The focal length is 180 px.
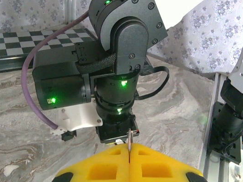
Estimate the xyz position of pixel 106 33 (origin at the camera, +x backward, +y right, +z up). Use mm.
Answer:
(-171, -15, 55)

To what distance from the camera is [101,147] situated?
367mm

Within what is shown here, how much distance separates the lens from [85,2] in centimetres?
83.4

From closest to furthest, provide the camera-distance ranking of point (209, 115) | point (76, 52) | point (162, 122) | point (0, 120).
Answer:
point (76, 52)
point (0, 120)
point (162, 122)
point (209, 115)

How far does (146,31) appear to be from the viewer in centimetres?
16.9

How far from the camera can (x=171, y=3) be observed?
6.92 inches

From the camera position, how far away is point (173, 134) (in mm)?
421

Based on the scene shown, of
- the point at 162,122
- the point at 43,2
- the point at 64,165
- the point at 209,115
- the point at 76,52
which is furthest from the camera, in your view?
the point at 43,2

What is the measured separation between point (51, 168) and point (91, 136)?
0.096 m

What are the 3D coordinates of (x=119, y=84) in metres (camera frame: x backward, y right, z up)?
(-0.218, -0.002, 0.008)

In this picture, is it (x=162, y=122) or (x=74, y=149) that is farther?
(x=162, y=122)

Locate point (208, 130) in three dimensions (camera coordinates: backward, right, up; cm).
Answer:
(-44.7, 21.8, -9.9)

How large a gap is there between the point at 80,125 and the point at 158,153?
0.212 metres

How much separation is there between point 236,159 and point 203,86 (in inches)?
10.96

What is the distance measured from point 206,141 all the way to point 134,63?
32.8 centimetres

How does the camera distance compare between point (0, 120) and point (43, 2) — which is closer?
point (0, 120)

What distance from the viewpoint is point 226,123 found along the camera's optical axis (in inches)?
16.35

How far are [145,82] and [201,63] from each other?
0.300 m

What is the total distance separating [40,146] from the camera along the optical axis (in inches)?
13.67

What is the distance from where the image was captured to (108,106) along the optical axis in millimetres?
253

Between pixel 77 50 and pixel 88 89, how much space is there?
4.7 cm

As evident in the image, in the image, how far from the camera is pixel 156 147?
1.262ft

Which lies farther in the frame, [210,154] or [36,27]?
[36,27]
